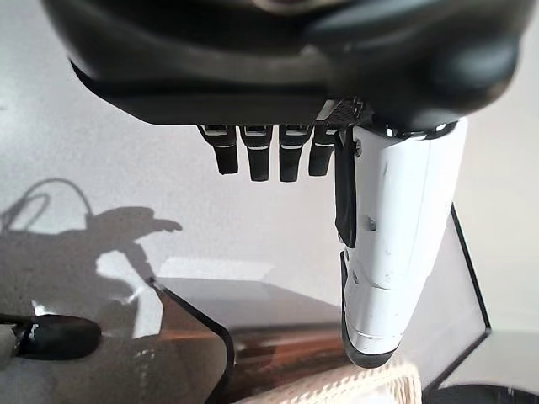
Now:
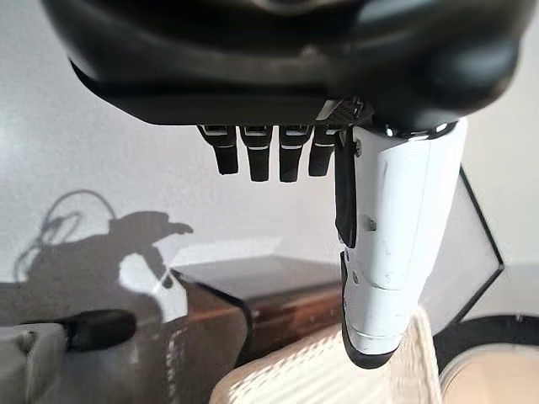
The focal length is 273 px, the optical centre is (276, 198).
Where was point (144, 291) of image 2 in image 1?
[116, 299]
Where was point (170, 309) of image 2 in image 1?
[141, 324]
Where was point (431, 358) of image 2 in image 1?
out of view
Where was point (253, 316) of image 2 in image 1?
[235, 349]
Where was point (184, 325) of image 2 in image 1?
[154, 344]
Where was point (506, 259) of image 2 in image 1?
[493, 322]
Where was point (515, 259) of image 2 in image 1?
[503, 323]
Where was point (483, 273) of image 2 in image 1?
[469, 334]
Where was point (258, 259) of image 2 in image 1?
[244, 284]
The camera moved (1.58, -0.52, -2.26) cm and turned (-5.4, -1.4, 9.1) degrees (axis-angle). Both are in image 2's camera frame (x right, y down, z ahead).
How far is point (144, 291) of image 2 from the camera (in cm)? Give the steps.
Match in image 1: (116, 299)
Lens distortion: small
Corrected for the turn = (116, 299) rotated by (5.4, 1.4, -9.1) degrees = (145, 292)
Shift in x = 145 - 144 = 1 px, too small to triangulate
Depth by eye ≈ 56.9 cm
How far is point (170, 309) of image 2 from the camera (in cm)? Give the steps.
Match in image 1: (141, 324)
Lens distortion: small
Corrected for the turn = (141, 324) rotated by (5.4, 1.4, -9.1) degrees = (173, 311)
Shift in x = 173 - 170 = 3 px, too small to triangulate
Depth by eye ≈ 58.5 cm
